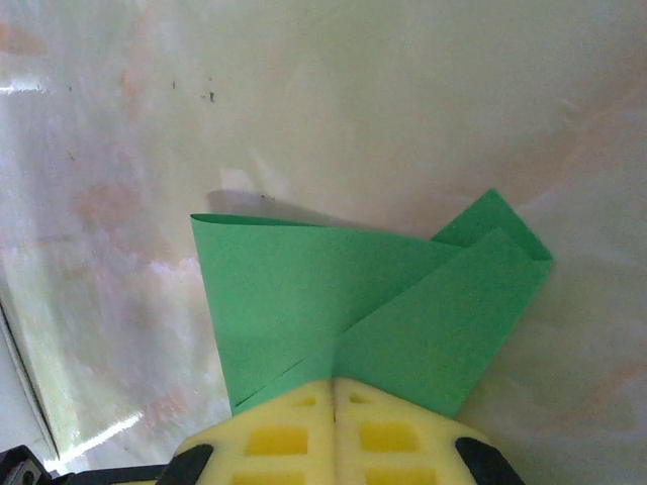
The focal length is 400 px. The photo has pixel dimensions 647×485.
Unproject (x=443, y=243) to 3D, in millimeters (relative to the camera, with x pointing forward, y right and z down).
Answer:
(67, 20, 0)

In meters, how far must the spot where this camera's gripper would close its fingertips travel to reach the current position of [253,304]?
0.031

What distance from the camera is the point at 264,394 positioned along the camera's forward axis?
111 mm

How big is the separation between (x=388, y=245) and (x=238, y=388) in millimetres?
74

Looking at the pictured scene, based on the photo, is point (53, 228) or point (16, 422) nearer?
point (53, 228)

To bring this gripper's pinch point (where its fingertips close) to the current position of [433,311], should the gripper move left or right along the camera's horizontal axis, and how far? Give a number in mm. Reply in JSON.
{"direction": "right", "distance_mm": 17}

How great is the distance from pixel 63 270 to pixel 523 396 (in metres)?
0.241

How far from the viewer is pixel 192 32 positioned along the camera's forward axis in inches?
3.73

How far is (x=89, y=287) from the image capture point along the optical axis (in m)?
0.198

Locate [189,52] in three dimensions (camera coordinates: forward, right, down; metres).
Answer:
(0.097, -0.034, -0.048)

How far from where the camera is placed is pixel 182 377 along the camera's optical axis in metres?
0.153

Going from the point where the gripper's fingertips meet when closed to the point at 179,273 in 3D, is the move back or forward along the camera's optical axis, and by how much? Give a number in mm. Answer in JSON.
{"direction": "forward", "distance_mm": 39}

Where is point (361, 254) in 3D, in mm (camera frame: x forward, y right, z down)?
(78, 7, 2)

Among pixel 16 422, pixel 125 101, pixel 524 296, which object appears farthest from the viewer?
pixel 16 422

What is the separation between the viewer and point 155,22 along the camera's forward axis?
0.339ft

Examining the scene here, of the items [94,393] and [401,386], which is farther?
[94,393]

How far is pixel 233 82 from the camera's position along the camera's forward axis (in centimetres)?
9.0

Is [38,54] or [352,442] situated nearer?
[352,442]

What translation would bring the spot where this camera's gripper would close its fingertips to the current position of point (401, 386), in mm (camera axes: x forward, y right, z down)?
(-13, 14, -7)

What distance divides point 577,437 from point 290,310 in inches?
2.37

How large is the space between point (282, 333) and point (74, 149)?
130 millimetres

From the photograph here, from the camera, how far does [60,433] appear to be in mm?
380

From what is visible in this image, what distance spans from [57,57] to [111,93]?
0.146 feet

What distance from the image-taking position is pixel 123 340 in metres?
0.186

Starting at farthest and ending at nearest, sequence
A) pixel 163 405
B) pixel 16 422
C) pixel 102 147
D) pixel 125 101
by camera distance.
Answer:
pixel 16 422 → pixel 163 405 → pixel 102 147 → pixel 125 101

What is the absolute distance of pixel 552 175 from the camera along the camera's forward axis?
54 mm

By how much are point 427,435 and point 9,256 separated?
1.205 feet
